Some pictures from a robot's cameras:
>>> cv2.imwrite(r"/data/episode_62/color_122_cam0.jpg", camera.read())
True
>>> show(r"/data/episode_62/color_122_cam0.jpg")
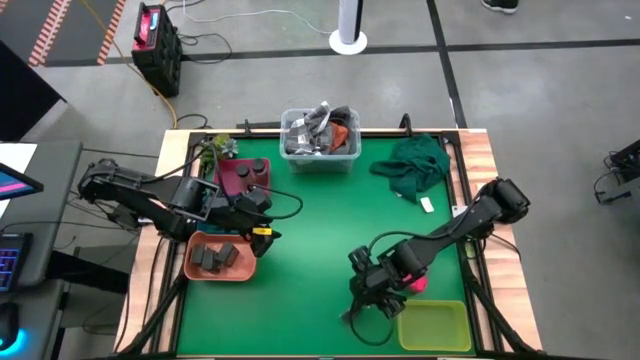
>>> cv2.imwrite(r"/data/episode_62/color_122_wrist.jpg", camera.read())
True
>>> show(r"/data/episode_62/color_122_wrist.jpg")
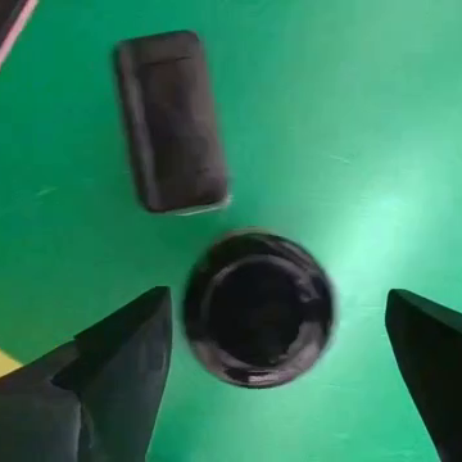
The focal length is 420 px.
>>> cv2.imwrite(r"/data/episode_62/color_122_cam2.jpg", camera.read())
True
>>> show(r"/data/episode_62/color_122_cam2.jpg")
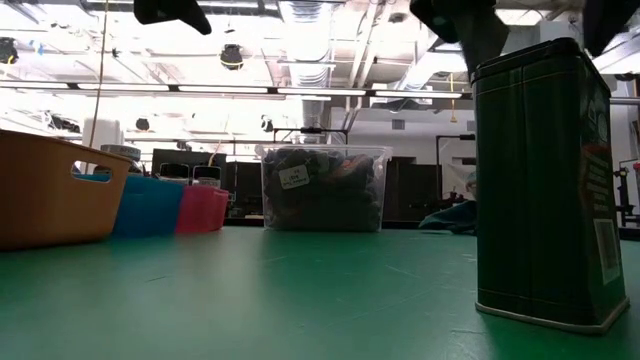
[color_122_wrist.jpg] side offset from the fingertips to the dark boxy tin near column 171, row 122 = 3.4 centimetres left
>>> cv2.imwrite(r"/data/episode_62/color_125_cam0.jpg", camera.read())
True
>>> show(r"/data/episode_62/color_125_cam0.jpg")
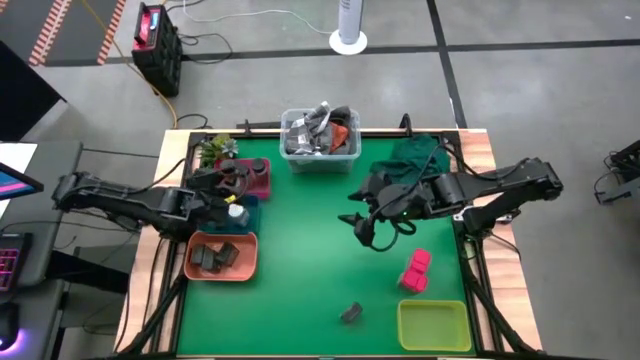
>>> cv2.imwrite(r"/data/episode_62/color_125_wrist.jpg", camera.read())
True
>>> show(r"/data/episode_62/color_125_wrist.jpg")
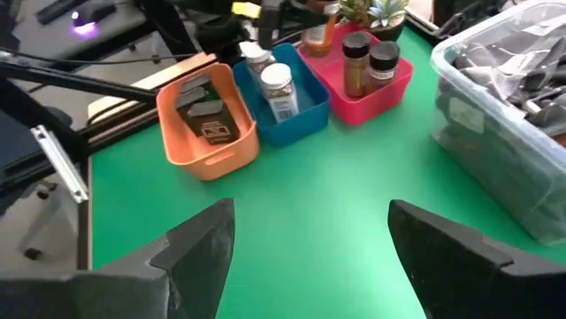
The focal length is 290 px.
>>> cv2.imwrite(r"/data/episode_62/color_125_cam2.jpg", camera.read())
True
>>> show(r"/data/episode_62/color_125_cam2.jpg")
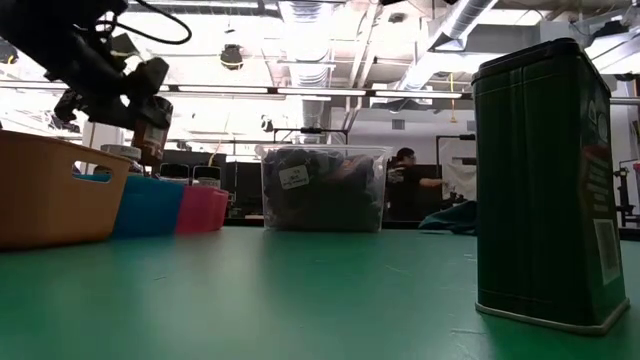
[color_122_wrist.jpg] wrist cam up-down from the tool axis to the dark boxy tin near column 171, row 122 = 4.2 centimetres up
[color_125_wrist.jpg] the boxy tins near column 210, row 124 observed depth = 48.5 centimetres
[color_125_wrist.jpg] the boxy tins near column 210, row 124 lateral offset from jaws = 13.8 centimetres left
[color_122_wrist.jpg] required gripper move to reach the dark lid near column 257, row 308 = 0.6 centimetres left, 0.4 centimetres down, 0.5 centimetres forward
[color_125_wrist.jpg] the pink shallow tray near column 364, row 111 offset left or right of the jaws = 11.7 centimetres right
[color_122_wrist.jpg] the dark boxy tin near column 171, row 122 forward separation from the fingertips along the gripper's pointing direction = 4.4 centimetres
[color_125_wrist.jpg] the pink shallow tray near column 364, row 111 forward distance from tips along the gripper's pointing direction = 37.2 centimetres
